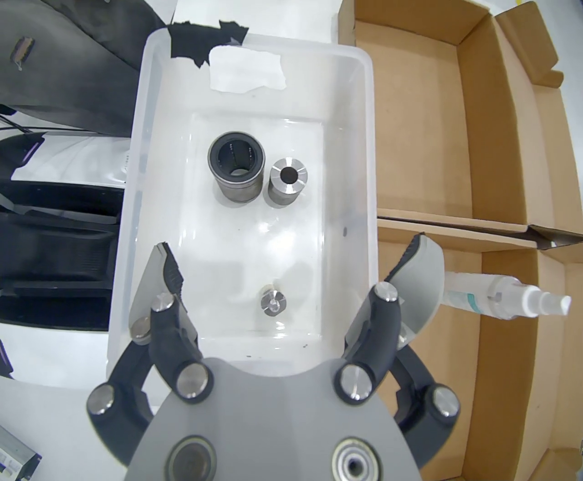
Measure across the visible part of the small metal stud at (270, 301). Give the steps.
Actual size ≈ 2.3 cm
Edge pixels: (262, 310), (280, 292)
Size in the image = √((280 − 262)² + (310 − 292)²) = 25 px
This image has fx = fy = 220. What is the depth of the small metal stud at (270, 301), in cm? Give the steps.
Depth = focal length × actual size ÷ size in the image = 220 × 2.3 ÷ 25 = 20.2 cm
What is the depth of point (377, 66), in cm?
29.6
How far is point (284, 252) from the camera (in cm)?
26.3
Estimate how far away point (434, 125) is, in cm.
29.6
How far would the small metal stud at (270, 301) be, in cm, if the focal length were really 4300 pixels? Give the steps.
Depth = focal length × actual size ÷ size in the image = 4300 × 2.3 ÷ 25 = 395.6 cm
